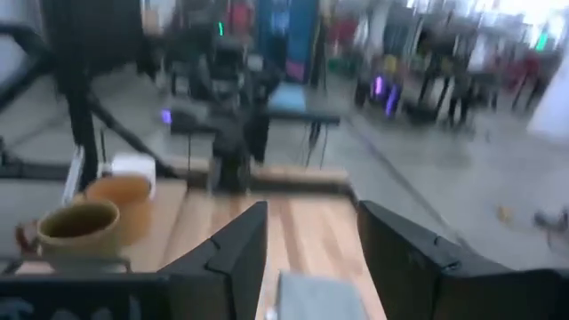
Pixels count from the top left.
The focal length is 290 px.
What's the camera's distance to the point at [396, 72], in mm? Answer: Approximately 4672 mm.
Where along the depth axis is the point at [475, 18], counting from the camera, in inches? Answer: Approximately 176.2 in.
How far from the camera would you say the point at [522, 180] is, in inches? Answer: Approximately 129.3 in.
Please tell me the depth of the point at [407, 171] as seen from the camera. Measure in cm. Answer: Approximately 317.0 cm.
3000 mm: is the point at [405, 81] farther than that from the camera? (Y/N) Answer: Y.
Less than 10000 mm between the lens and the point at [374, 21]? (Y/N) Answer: Y.
